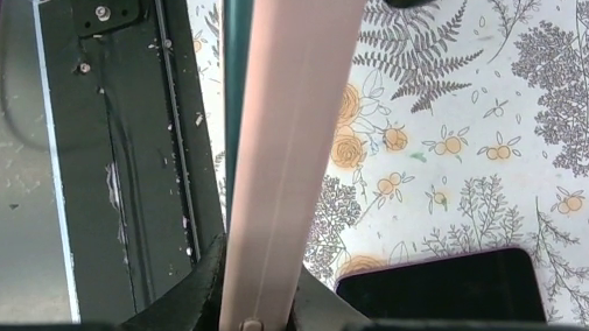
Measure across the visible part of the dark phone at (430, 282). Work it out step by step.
Real span ≈ 14.2 cm
Edge pixels: (341, 280), (537, 285)
Span in the image = √((537 - 341)² + (285 - 280)²) = 196 px
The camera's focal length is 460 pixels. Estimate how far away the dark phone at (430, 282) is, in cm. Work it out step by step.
Depth = focal length × real span / span in the image = 460 × 14.2 / 196 = 33.3 cm
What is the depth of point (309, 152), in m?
0.062
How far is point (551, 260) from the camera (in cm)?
33.6
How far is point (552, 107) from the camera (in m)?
0.341
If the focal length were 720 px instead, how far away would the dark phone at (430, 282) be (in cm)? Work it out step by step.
Depth = focal length × real span / span in the image = 720 × 14.2 / 196 = 52.2 cm
